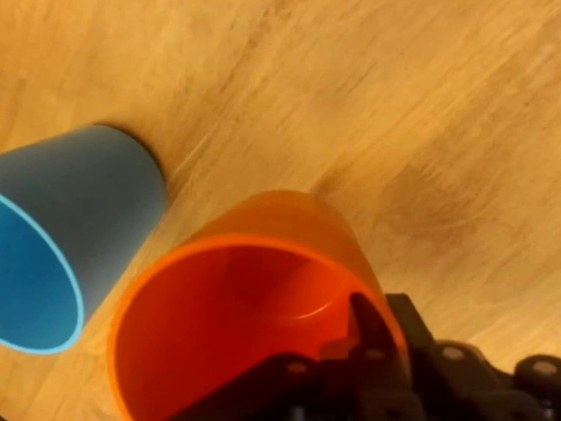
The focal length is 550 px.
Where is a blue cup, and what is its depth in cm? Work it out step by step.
Pixel: (94, 196)
Edge pixels: (15, 149), (77, 339)
Apparent size = sqrt((77 - 15)^2 + (339 - 149)^2) = 200 px
Physical size ≈ 7.4 cm
Distance = focal length * physical size / apparent size = 550 * 7.4 / 200 = 20.4 cm
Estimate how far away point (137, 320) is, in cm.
15.1
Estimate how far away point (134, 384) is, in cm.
15.2
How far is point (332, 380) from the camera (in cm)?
12.5
